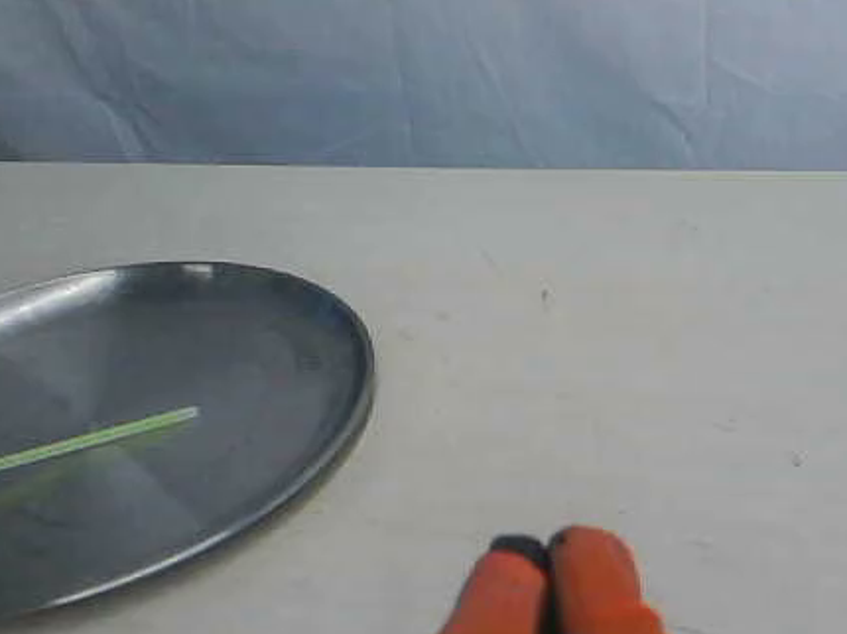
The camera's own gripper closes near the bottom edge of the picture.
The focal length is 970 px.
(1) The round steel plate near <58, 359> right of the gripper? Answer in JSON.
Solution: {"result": false}
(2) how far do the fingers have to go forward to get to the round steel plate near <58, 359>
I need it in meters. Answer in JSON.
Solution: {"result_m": 0.357}
